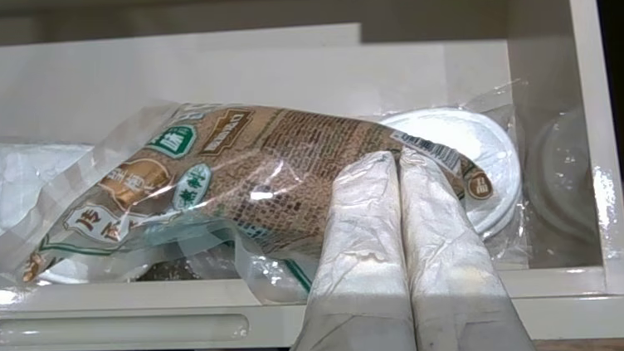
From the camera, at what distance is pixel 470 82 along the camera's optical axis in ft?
1.552

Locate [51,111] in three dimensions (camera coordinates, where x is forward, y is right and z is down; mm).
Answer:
(514, -241, -58)

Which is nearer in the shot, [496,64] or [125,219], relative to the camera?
[125,219]

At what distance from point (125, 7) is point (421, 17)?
0.922 feet

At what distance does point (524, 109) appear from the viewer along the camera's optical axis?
0.433 metres

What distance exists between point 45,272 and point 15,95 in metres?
0.265

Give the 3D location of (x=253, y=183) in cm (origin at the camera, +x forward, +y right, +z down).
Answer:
(33.8, -3.6, 0.6)

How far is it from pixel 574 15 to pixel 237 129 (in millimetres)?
231

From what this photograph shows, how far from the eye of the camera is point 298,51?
50.1 centimetres

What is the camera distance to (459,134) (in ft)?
1.377

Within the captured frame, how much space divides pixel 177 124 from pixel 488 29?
0.942ft

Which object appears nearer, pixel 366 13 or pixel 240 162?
pixel 240 162

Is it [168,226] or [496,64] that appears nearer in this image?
[168,226]

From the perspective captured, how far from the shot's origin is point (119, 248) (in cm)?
33.0

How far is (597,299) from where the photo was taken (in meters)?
0.281

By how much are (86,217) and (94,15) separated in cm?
27.4

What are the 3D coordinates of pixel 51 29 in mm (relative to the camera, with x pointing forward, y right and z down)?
(535, -248, -139)

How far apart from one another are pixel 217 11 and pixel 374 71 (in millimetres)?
161

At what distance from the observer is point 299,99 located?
1.604 ft

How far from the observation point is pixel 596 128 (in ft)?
1.004

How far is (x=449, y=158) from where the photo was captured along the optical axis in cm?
37.3
